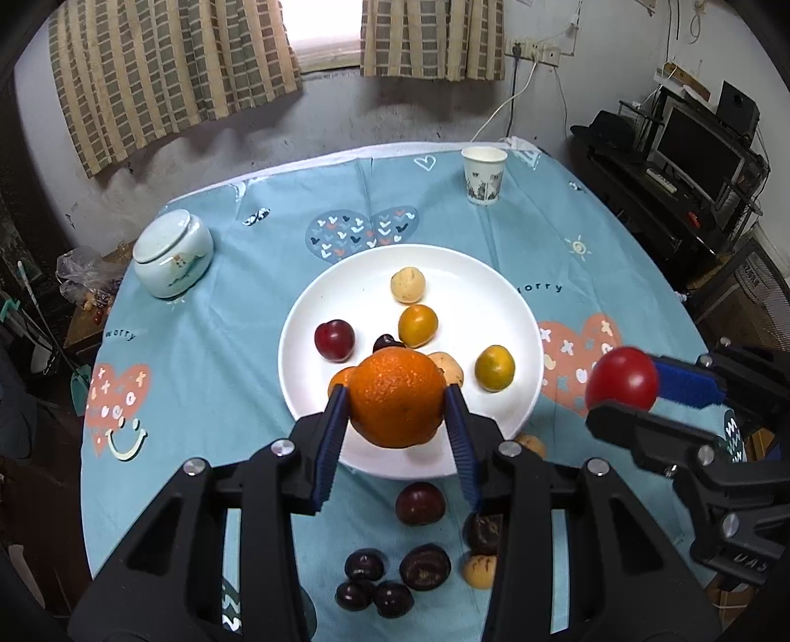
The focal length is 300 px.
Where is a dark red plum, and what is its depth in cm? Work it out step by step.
Location: (335, 338)
Edges: (334, 319), (334, 362)
Span in pixels = 362 - 319 = 43 px
True span ≈ 4.1 cm
Distance from the camera = focal length · true span / span in pixels = 300 · 4.1 / 43 = 28.6 cm
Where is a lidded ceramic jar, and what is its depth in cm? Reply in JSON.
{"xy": [171, 254], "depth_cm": 31.9}
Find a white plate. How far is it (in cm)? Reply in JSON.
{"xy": [306, 316], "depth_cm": 30.8}
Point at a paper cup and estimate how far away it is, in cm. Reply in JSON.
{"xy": [485, 175], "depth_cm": 41.0}
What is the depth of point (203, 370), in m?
0.29
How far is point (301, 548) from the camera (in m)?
0.19
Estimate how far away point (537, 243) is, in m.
0.40
